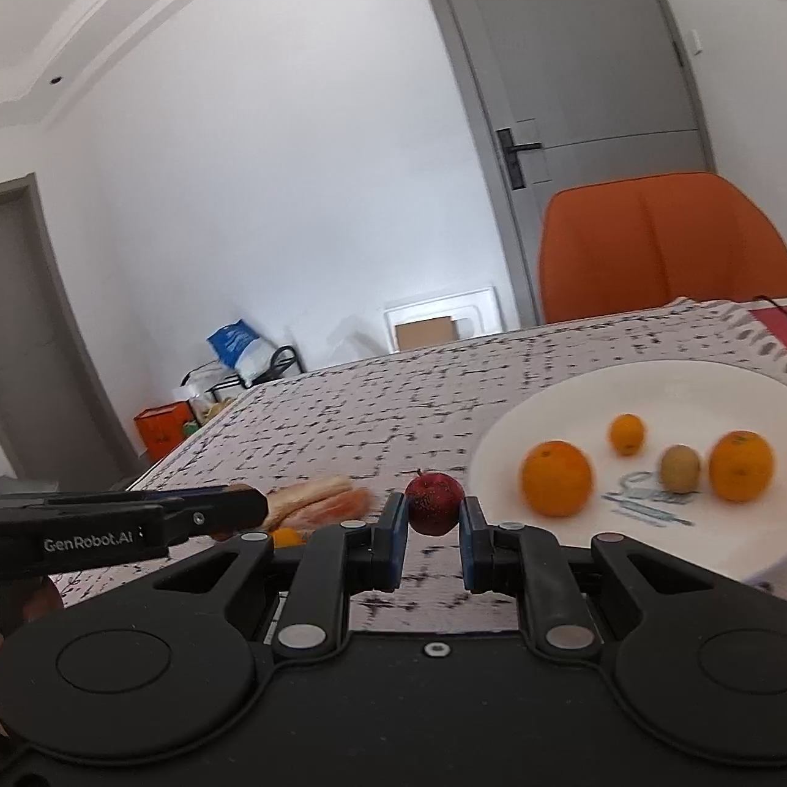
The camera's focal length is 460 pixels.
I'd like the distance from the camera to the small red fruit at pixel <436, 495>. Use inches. 5.2 inches
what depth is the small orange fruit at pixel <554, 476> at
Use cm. 22.8 centimeters
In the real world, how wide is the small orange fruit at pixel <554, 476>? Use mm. 39 millimeters
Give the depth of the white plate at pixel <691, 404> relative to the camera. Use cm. 27.0 centimeters
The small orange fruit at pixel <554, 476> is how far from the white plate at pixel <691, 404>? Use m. 0.120 meters
